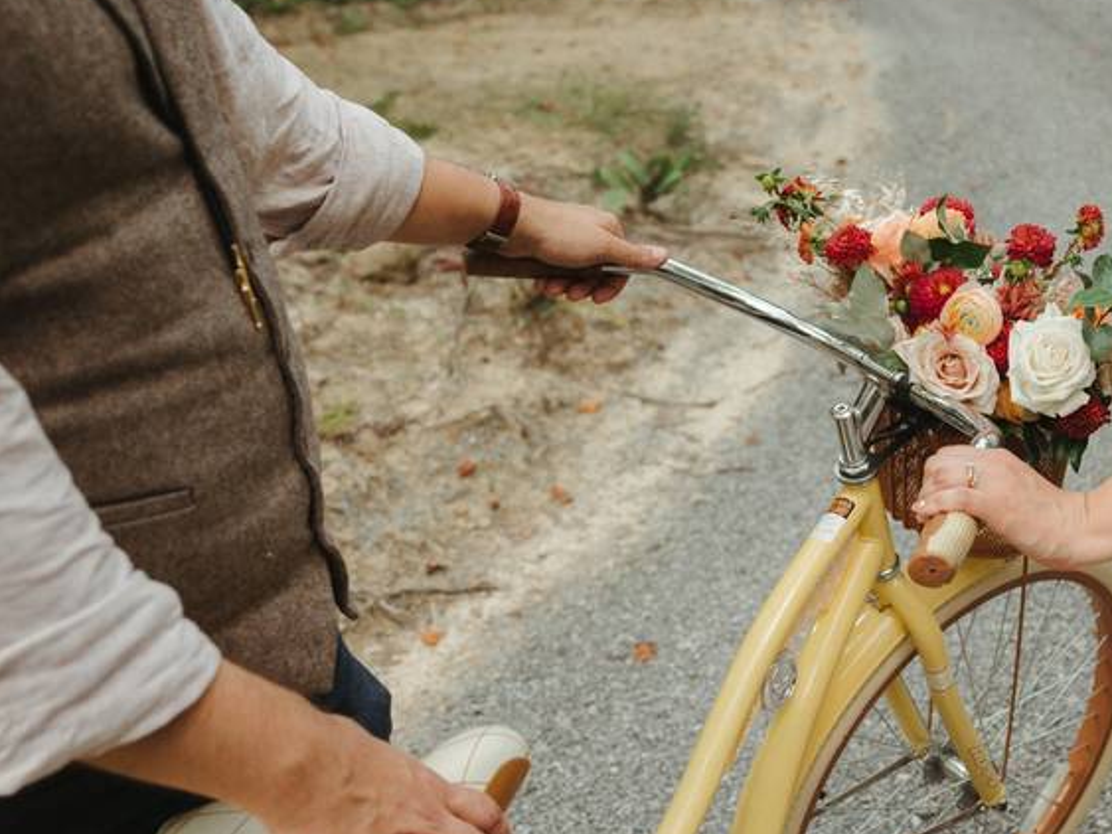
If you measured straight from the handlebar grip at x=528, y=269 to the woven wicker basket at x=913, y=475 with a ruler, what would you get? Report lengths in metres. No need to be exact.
about 0.36 m
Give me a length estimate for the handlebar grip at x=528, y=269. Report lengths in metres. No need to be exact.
about 0.12 m
